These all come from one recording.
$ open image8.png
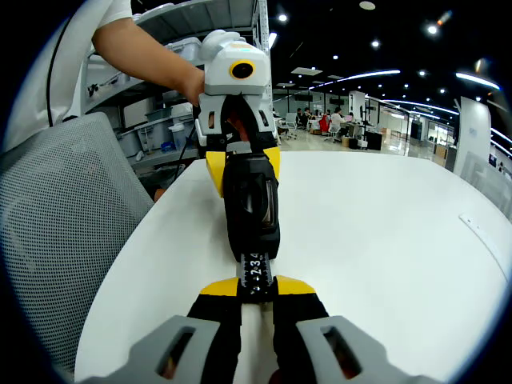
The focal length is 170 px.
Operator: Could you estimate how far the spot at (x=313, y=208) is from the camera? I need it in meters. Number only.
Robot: 0.220
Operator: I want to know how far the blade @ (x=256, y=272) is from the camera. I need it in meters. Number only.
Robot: 0.121
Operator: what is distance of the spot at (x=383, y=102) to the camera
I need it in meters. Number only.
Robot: 4.198
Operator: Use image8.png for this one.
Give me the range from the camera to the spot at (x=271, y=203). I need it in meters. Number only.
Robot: 0.133
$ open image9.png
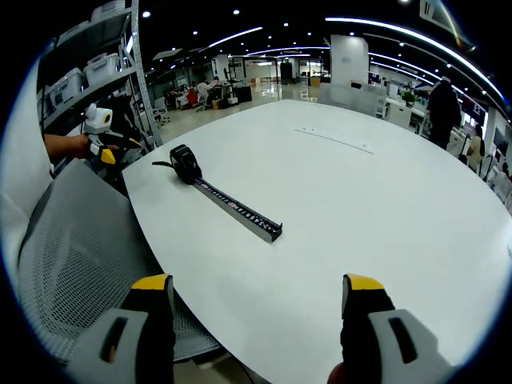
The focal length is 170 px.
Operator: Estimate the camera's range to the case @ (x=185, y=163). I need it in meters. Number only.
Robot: 0.352
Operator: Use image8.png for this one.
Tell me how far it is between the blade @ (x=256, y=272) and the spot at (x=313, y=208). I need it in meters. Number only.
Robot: 0.131
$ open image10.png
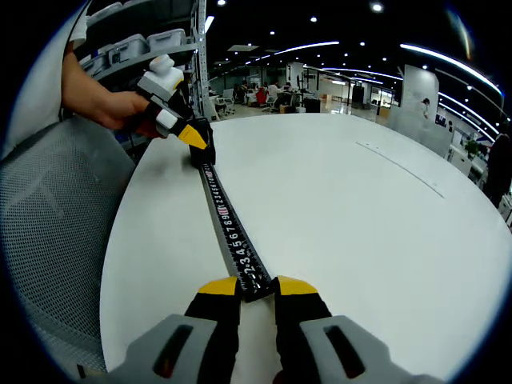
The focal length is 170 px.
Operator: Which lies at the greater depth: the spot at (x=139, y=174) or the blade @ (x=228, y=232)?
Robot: spot at (x=139, y=174)
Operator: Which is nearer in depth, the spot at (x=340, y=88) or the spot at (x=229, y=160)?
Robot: spot at (x=229, y=160)
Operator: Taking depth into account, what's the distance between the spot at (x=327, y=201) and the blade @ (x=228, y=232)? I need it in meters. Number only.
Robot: 0.133
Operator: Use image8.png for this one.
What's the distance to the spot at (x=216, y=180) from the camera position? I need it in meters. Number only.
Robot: 0.168
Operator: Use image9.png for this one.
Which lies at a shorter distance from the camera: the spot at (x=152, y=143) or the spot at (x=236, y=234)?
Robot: spot at (x=236, y=234)
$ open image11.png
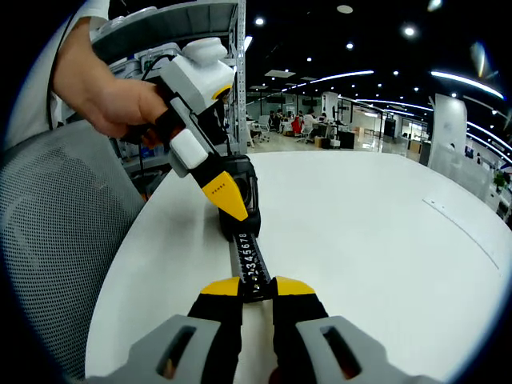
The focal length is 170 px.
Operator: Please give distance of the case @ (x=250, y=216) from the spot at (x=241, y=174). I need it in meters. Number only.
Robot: 0.046
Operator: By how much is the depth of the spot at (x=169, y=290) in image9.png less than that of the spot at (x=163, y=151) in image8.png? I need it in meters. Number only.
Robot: 0.923
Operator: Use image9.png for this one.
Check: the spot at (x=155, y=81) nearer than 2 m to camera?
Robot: No
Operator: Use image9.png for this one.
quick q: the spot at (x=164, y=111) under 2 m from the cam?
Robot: No
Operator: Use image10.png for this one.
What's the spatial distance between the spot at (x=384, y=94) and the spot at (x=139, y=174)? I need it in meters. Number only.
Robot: 6.866
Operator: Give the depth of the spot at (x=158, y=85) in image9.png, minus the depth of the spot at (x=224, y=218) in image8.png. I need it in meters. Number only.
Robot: 4.048
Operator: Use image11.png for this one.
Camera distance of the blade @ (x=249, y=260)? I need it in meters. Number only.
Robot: 0.139
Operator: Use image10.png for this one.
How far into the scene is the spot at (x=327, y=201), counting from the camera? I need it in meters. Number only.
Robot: 0.209
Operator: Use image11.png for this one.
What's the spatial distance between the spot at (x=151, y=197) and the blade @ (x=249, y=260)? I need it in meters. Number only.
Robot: 0.267
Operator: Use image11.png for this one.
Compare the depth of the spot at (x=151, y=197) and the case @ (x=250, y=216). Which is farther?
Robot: spot at (x=151, y=197)
